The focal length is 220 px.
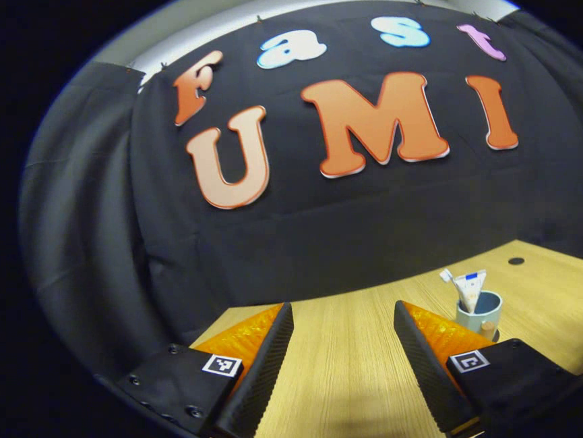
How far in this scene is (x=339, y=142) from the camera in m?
0.459

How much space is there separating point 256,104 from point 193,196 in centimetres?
33.7

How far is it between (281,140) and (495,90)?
0.651m

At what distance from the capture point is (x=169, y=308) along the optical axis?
59.7 cm

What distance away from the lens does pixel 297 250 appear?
550 millimetres

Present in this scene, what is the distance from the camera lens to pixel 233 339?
0.100 m

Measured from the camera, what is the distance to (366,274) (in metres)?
0.510

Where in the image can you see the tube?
(470,289)

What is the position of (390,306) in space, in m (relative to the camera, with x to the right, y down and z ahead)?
(0.225, 0.240, 0.433)

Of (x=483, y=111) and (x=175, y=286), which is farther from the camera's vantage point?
(x=175, y=286)

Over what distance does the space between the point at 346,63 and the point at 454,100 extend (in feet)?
0.990

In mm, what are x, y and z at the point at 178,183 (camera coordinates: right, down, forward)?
(-349, -120, 587)

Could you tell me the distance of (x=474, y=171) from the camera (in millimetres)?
379

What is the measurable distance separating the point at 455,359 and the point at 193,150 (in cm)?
68.3

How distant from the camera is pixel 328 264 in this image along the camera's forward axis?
1.769 feet

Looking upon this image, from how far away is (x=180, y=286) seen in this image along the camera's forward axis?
591 millimetres
